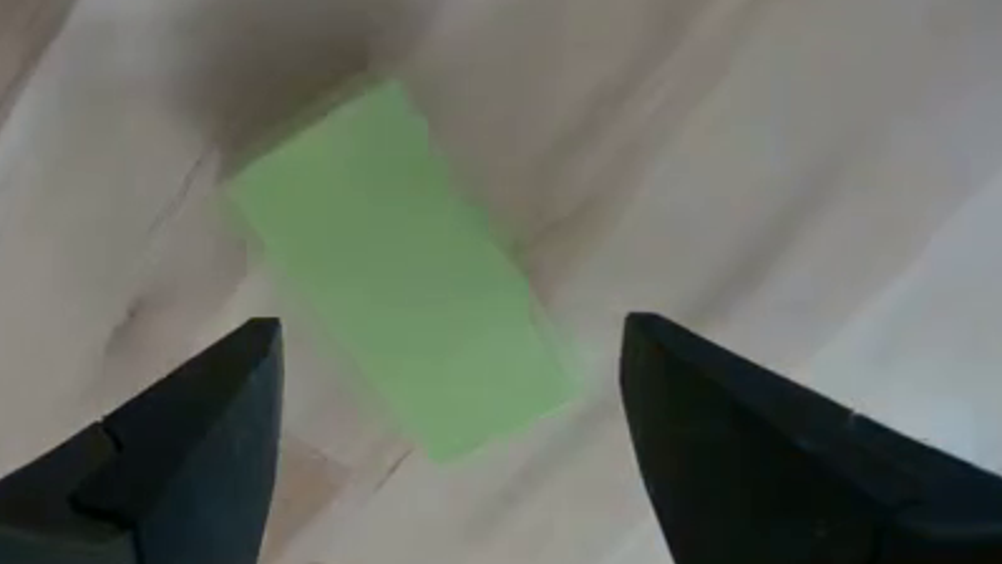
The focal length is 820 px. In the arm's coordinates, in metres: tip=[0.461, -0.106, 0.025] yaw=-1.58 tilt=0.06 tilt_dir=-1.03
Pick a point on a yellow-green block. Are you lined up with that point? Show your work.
Yellow-green block: pixel (399, 273)
Spot straight below the gripper: (447, 294)
Gap right in the image ≈ -0.007 m
Gap up in the image ≈ 0.004 m
Image right, in the arm's axes = (cos(yaw), sin(yaw)) = (cos(-1.58), sin(-1.58)) = (-0.009, -1.000)
Image up, in the arm's axes = (-sin(yaw), cos(yaw)) = (1.000, -0.009)
Move = gap right × image right + gap up × image up = -0.007 × (-0.009, -1.000) + 0.004 × (1.000, -0.009) = (0.004, 0.007) m
New position = tip + move = (0.461, -0.106) + (0.004, 0.007) = (0.465, -0.099) m
Length of the move = √(0.004² + 0.007²) = 0.008 m
Lined up (within 0.02 m)? 0.008 < 0.02, so yes
